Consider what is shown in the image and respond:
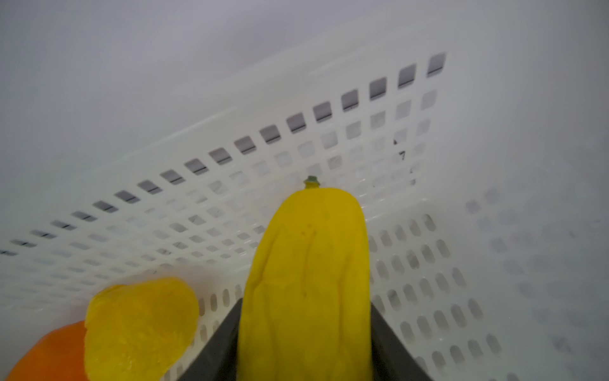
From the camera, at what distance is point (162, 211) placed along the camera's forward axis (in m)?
0.103

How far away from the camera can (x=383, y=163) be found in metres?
0.111

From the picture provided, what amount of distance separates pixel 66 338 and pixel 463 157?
0.799 feet

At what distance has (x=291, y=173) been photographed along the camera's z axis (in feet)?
0.338

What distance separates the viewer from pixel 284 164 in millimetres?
99

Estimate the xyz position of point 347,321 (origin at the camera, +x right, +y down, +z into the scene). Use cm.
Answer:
(1.4, 3.9, 6.4)

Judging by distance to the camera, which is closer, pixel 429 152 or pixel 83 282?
pixel 429 152

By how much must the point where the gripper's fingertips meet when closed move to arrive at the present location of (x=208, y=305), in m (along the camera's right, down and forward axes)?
(-0.064, 0.030, 0.057)

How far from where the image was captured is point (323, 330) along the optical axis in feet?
0.203

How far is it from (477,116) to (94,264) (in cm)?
20.7

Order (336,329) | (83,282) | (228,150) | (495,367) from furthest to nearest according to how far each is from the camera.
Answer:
(83,282), (495,367), (228,150), (336,329)

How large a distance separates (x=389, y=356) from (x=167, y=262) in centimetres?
13.3

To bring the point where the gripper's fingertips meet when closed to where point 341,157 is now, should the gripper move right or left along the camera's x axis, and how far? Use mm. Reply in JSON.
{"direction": "right", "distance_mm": 21}

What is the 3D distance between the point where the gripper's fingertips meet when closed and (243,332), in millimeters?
33

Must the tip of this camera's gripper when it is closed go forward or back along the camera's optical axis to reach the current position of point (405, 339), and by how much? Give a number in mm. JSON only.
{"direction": "forward", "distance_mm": 25}

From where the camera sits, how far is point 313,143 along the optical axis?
0.302 feet

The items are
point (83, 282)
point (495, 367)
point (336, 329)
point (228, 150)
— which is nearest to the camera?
point (336, 329)

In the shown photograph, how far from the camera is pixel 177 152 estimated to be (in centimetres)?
8.4

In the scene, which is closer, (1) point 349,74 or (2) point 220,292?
(1) point 349,74

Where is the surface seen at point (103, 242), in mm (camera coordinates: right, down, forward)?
(-102, 28, 110)

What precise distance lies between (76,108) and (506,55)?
0.775 ft

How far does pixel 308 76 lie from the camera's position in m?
0.074

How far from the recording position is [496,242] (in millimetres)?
106

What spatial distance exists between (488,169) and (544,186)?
2.0 centimetres

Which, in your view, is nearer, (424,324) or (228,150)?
(228,150)

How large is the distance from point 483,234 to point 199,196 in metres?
0.145

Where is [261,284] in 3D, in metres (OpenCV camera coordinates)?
(-0.013, 0.031, 0.070)
